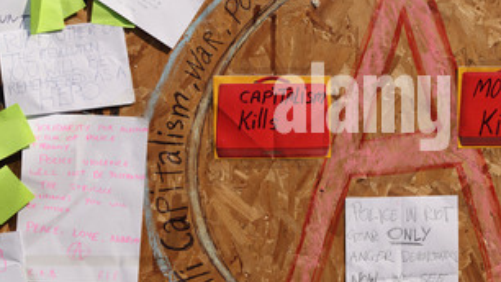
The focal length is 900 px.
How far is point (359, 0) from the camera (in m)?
1.587
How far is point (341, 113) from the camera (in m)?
1.600
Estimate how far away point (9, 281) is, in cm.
159.7
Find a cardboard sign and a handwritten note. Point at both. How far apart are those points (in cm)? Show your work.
Cardboard sign: pixel (270, 117), depth ≈ 158.9 cm
Handwritten note: pixel (84, 199), depth ≈ 159.2 cm
Difference in the image plane ≈ 36.2 cm
Depth difference = 159.2 - 158.9 = 0.3 cm
Total distance = √(difference in the image plane² + depth difference²) = √(36.2² + 0.3²) = 36.2 cm
